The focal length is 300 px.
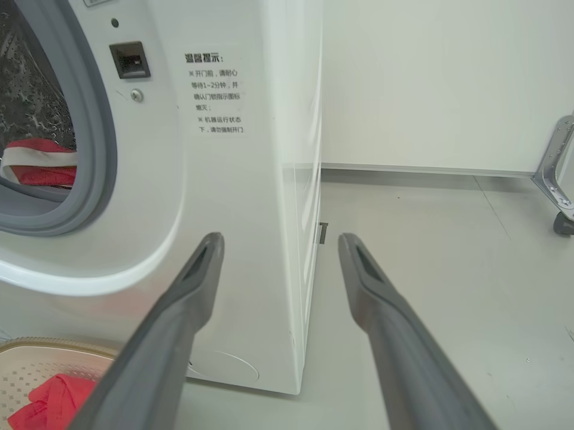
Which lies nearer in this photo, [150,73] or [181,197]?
[150,73]

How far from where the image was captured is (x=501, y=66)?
62.1 centimetres

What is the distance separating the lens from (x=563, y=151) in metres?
0.708

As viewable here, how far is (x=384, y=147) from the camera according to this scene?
0.770 meters

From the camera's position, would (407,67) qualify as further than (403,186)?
No

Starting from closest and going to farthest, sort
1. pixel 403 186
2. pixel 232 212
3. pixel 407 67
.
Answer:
pixel 232 212
pixel 407 67
pixel 403 186

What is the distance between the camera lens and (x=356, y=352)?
466 mm

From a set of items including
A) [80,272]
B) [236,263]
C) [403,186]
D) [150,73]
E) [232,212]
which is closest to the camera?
[150,73]

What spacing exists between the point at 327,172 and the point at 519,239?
19.52 inches

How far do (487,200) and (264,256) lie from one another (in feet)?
2.506

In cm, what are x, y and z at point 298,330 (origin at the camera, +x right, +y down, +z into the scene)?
(1.3, 13.2, 33.7)

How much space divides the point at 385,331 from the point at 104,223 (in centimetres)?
27.0

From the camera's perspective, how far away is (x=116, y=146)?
20.7cm

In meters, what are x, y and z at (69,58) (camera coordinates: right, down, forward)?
(-0.133, -0.096, 0.167)

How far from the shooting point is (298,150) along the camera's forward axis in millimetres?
249

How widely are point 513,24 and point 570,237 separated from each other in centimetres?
46.3

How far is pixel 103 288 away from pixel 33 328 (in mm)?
217

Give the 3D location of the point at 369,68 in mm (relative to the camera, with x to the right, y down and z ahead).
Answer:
(180, -322, 657)

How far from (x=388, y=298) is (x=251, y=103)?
0.406 feet

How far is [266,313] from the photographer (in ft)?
0.906

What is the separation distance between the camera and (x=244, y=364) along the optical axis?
35.3 cm

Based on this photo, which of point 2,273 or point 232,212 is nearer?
point 232,212

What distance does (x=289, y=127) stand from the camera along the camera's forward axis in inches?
7.41
